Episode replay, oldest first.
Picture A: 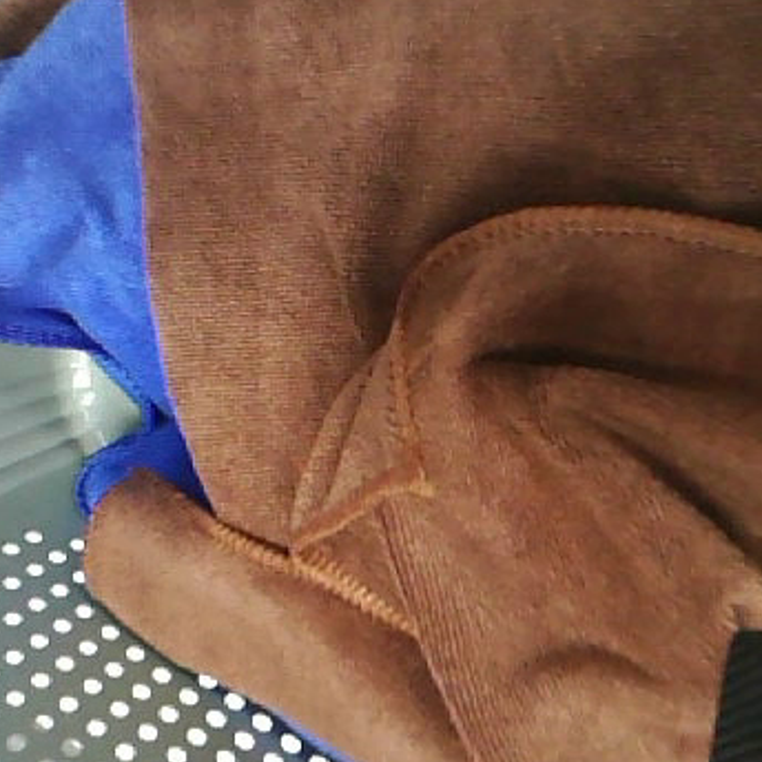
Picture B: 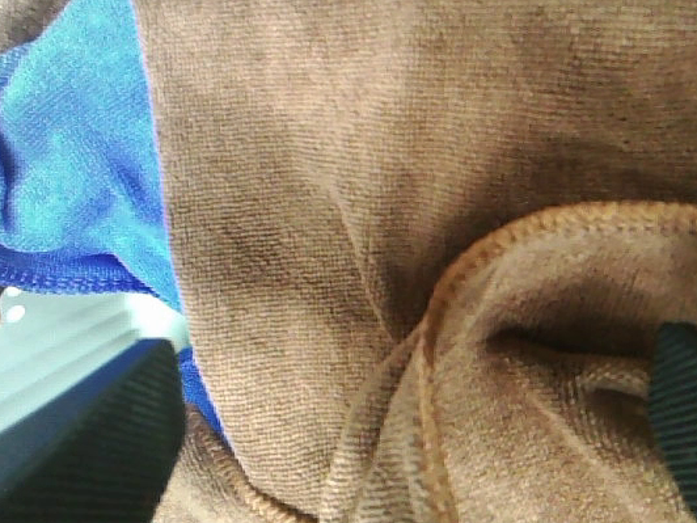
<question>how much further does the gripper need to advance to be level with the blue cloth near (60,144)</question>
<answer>The blue cloth near (60,144) is 7.1 cm ahead.</answer>
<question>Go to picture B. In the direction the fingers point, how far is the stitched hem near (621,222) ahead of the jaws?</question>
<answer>Looks like 1.1 cm.</answer>
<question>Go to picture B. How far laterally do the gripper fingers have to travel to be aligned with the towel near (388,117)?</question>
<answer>Close to 0.4 cm to the left.</answer>
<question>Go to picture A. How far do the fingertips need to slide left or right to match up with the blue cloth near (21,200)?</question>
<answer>It comes to 6.5 cm to the left.</answer>
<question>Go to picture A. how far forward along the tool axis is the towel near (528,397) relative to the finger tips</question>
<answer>Still 11.6 cm.</answer>
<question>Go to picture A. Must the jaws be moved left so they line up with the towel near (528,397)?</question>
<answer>no</answer>
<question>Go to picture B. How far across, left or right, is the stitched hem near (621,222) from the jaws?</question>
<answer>4.0 cm to the right, roughly.</answer>
